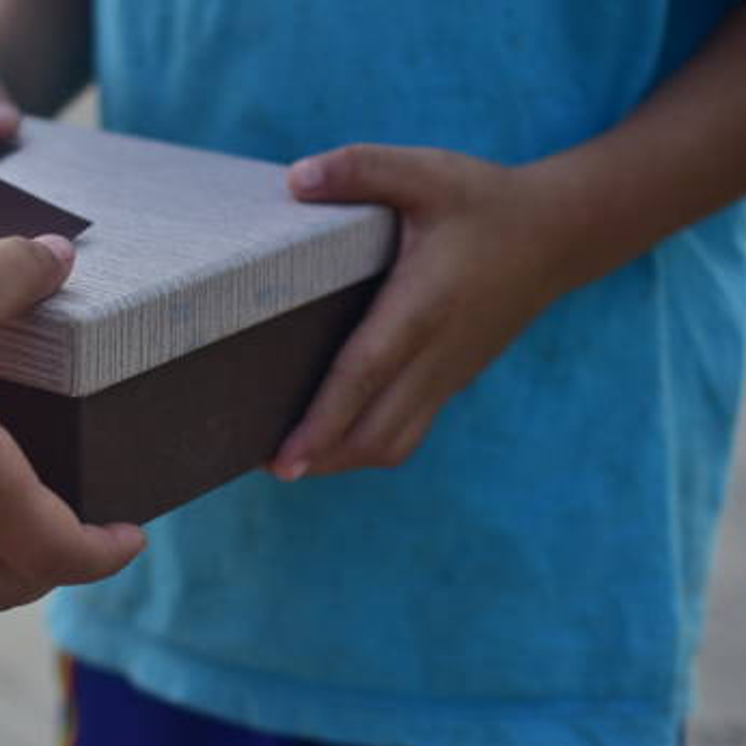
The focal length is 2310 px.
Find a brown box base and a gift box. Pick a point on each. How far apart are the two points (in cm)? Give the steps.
Brown box base: at (177, 415), depth ≈ 66.2 cm
Gift box: at (136, 307), depth ≈ 61.7 cm
Gap across the image ≈ 3.1 cm
Depth gap = 66.2 - 61.7 = 4.5 cm
Total distance = √(gap across the image² + depth gap²) = √(3.1² + 4.5²) = 5.5 cm
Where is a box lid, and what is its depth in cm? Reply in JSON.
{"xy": [134, 249], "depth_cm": 65.3}
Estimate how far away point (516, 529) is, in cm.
79.0
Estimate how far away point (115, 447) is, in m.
0.64
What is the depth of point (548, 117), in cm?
77.0
